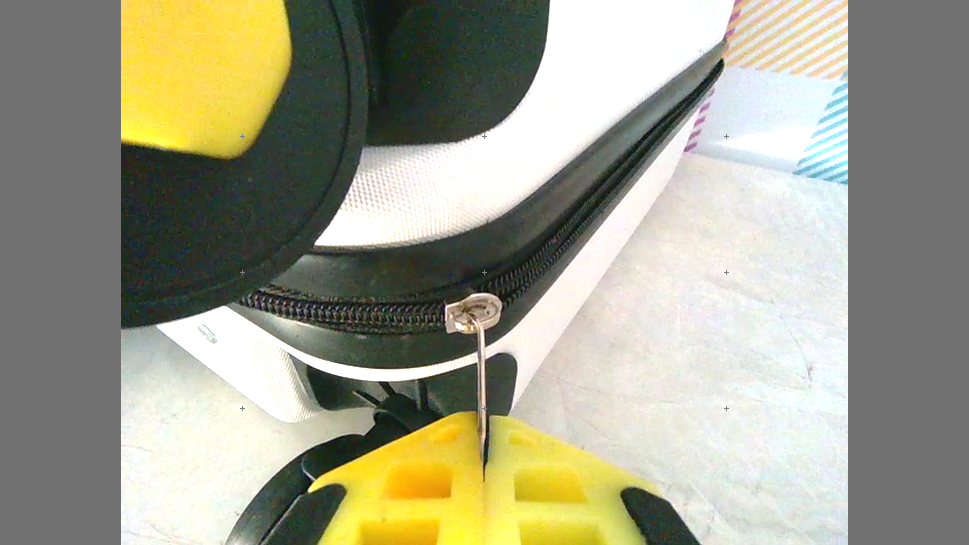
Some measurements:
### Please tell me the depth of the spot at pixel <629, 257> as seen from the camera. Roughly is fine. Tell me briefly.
The depth is 12 inches.

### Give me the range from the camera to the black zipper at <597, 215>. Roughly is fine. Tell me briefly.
Depth: 6 inches.

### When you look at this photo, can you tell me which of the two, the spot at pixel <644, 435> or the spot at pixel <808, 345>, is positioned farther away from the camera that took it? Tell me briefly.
The spot at pixel <808, 345> is the more distant one.

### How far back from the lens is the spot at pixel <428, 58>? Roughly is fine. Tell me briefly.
About 3 inches from the camera.

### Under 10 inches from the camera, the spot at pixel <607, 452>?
Yes.

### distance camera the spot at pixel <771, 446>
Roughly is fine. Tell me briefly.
Estimated at 8 inches.

